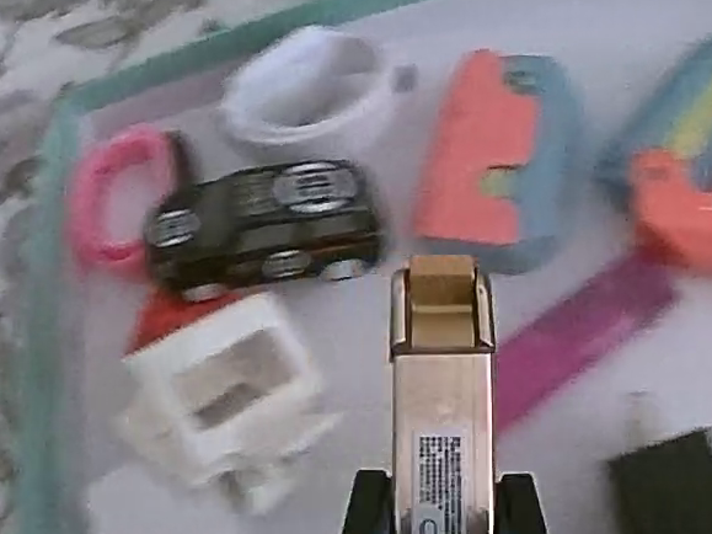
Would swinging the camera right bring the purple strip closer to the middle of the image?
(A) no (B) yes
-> (B) yes
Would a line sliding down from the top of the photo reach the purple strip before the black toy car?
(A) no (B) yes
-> (A) no
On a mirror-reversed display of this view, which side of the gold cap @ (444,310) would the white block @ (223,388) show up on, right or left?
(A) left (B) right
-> (B) right
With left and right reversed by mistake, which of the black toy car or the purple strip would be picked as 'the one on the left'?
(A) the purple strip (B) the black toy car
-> (A) the purple strip
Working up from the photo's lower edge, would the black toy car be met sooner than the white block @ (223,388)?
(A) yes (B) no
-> (B) no
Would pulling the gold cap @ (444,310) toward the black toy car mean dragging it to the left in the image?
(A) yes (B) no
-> (A) yes
